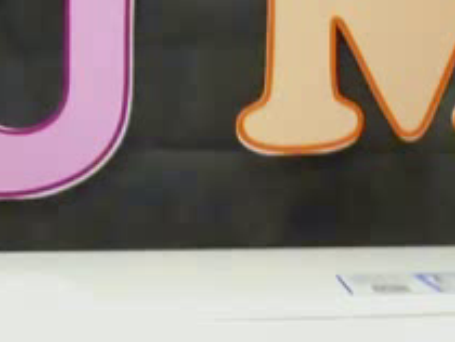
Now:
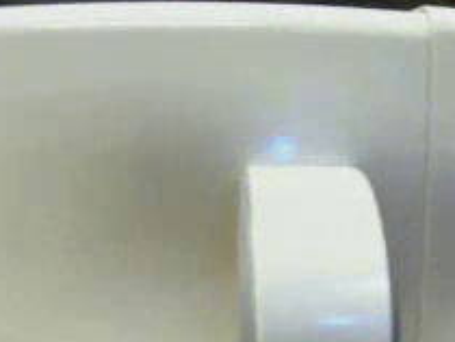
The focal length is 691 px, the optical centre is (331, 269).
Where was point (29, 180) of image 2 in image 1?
out of view
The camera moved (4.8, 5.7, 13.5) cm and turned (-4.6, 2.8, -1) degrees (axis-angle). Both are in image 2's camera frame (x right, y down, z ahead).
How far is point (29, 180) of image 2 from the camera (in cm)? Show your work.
Match in image 1: out of view, so can't triangulate
Estimated depth: about 11.0 cm
